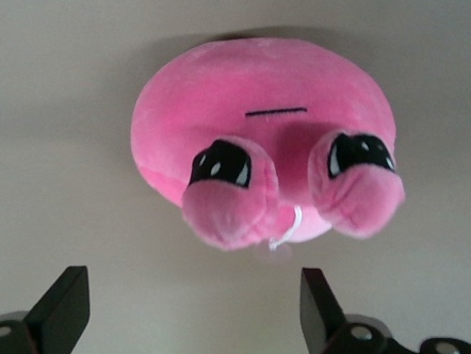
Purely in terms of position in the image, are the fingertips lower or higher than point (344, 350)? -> higher
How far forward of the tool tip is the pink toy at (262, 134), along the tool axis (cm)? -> 7.8 centimetres
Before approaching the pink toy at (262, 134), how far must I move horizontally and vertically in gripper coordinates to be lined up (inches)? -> right 1.4 inches and up 2.3 inches
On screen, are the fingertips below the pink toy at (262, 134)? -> yes
